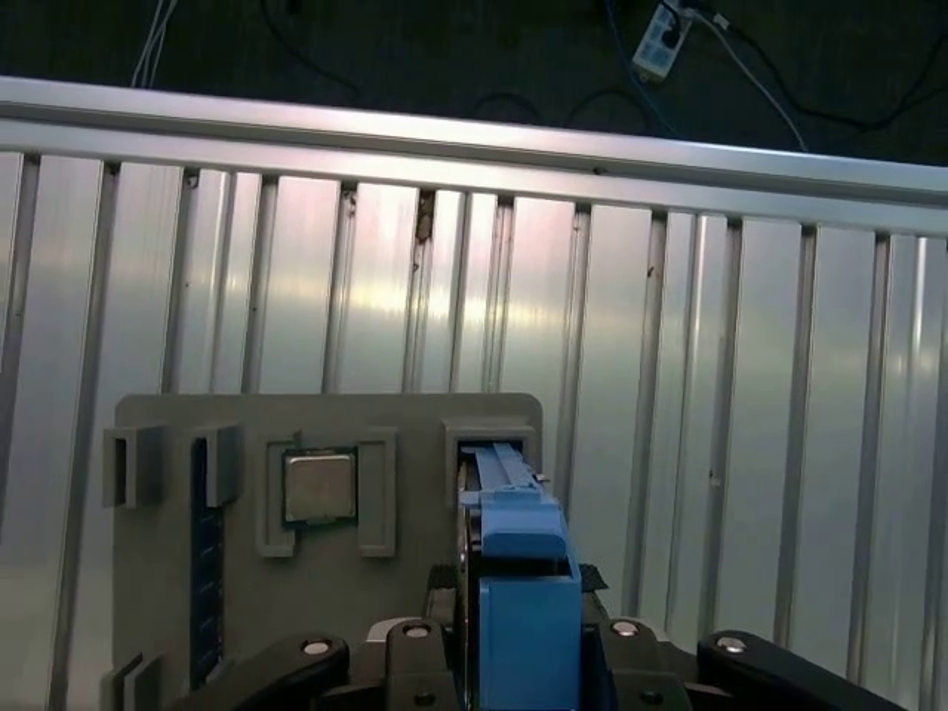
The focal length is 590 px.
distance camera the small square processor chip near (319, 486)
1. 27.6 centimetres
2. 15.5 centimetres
1.
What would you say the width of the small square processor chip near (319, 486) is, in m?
0.032 metres
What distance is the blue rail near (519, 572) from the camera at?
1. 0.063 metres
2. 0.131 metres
2.
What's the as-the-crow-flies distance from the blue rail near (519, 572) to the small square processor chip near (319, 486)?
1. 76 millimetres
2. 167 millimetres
2.
